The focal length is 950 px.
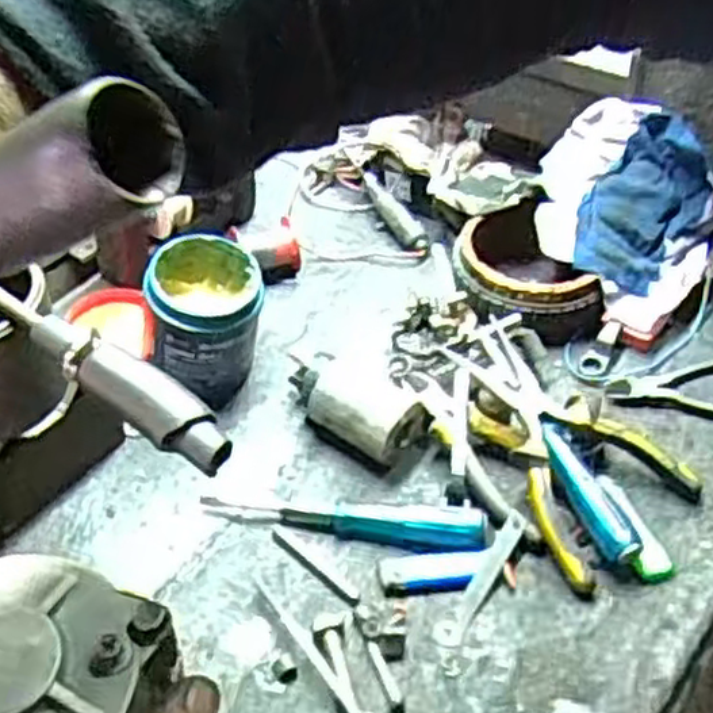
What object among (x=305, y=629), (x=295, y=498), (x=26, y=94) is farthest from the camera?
(x=295, y=498)

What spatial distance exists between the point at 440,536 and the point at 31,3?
0.513m

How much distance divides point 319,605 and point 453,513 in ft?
0.367

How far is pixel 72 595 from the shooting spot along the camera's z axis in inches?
11.95

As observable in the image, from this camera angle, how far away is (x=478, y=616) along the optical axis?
652 millimetres

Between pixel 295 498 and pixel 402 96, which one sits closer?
pixel 402 96

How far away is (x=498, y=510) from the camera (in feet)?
2.266

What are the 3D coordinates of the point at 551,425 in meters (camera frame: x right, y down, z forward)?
(0.139, 0.048, 0.705)

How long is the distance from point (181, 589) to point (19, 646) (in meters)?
0.375

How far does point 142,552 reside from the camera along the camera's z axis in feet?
2.184

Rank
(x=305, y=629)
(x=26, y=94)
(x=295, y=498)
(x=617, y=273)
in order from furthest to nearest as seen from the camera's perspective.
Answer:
1. (x=617, y=273)
2. (x=295, y=498)
3. (x=305, y=629)
4. (x=26, y=94)

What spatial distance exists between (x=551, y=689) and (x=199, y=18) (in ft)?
1.655

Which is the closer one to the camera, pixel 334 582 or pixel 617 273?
pixel 334 582

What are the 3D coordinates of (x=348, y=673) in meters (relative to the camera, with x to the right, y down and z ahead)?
(-0.006, 0.193, 0.609)

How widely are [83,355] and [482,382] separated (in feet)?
1.120

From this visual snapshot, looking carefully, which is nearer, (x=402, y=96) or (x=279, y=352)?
(x=402, y=96)

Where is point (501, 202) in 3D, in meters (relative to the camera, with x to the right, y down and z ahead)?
(0.127, -0.137, 0.845)

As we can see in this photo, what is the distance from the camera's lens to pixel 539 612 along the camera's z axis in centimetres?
65.6

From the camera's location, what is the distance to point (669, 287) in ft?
2.677

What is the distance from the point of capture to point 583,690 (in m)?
0.620

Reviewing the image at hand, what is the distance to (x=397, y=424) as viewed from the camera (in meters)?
0.707

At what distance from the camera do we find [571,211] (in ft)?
2.719

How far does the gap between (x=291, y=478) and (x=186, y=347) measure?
0.411 ft
